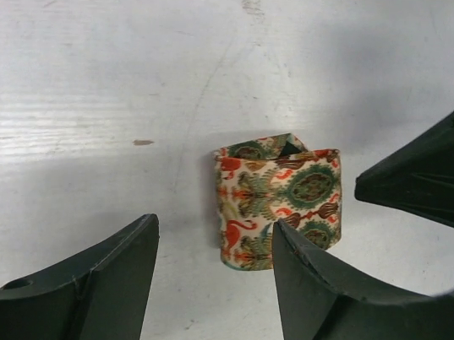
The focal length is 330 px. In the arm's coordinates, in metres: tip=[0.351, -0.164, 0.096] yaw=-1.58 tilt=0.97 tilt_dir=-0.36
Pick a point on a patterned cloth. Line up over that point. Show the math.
Patterned cloth: pixel (270, 179)
Spot straight below the gripper: (164, 211)
Error right in the image ≈ 0.047 m
Error up in the image ≈ 0.022 m
Image right, in the arm's axes = (cos(yaw), sin(yaw)) = (cos(-1.58), sin(-1.58)) = (-0.009, -1.000)
Image up, in the arm's axes = (-sin(yaw), cos(yaw)) = (1.000, -0.009)
Move = error right · image right + error up · image up = 0.047 · (-0.009, -1.000) + 0.022 · (1.000, -0.009) = (0.022, -0.047) m
Target = tip + move = (0.351, -0.164) + (0.022, -0.047) = (0.373, -0.211) m
Distance to move = √(0.022² + (-0.047)²) = 0.052 m
Lined up already (within 0.02 m)? 0.052 ≥ 0.02, so no
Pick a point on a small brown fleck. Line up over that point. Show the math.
Small brown fleck: pixel (137, 143)
Spot straight below the gripper: (164, 211)
Error right in the image ≈ -0.019 m
Error up in the image ≈ 0.045 m
Image right, in the arm's axes = (cos(yaw), sin(yaw)) = (cos(-1.58), sin(-1.58)) = (-0.009, -1.000)
Image up, in the arm's axes = (-sin(yaw), cos(yaw)) = (1.000, -0.009)
Move = error right · image right + error up · image up = -0.019 · (-0.009, -1.000) + 0.045 · (1.000, -0.009) = (0.045, 0.019) m
Target = tip + move = (0.351, -0.164) + (0.045, 0.019) = (0.396, -0.145) m
Distance to move = √(0.045² + 0.019²) = 0.049 m
Lined up already (within 0.02 m)? 0.049 ≥ 0.02, so no
